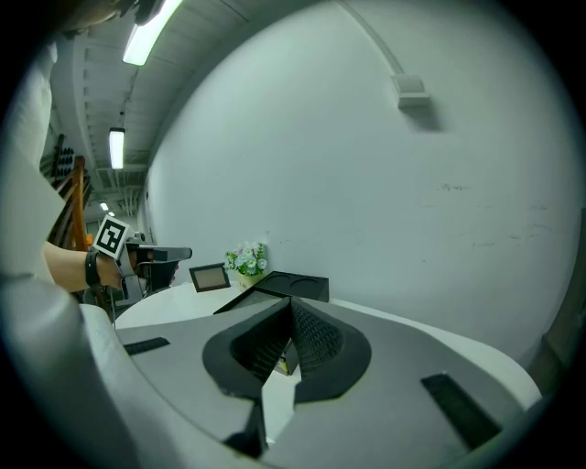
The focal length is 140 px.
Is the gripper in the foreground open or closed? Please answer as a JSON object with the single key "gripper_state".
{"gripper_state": "closed"}
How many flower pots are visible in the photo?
One flower pot.
I'd like the distance from the camera to the spot at column 296, row 284. In m, please. Number only.
0.395
How far do you reckon pixel column 197, row 157 is from the spot at column 296, row 284, in m? Number only.
0.929
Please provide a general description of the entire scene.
The photo shows a white table beside a plain, pale wall, with a small dark-framed picture frame, a pot of flowers and a black box-like tray on it. At the left, a person's arm is visible beside a dark device bearing a black-and-white square marker. Long ceiling lights illuminate the room in the background.
